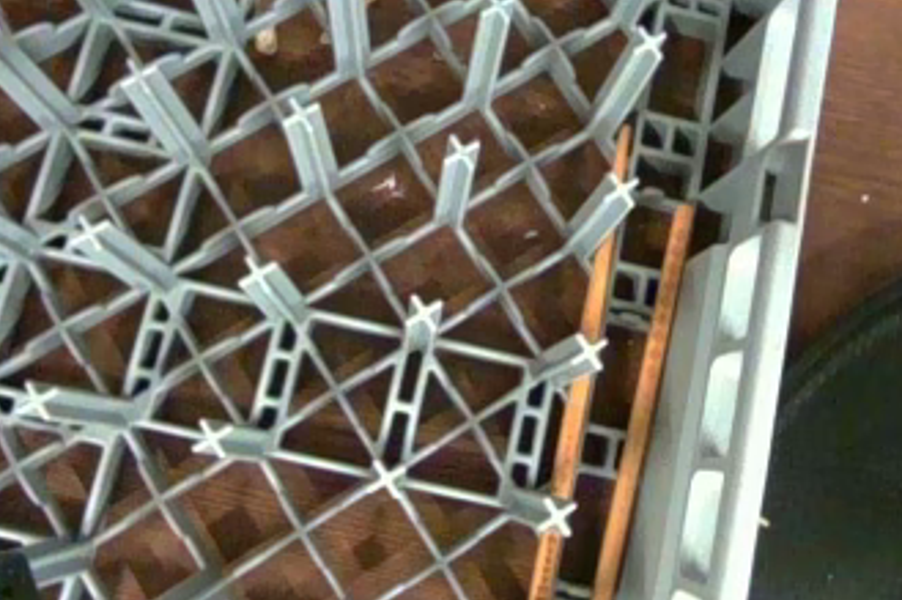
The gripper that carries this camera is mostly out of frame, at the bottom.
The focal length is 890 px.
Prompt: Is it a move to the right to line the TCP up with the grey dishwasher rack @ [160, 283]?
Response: No

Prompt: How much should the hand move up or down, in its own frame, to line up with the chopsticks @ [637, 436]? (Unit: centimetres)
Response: The gripper should go 13.4 cm down.

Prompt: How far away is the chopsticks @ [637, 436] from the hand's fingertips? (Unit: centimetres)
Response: Estimated at 26.0 cm.

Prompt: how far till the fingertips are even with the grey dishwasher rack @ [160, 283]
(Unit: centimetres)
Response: 24.0 cm ahead.

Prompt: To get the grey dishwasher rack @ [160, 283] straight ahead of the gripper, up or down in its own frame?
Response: Go down.

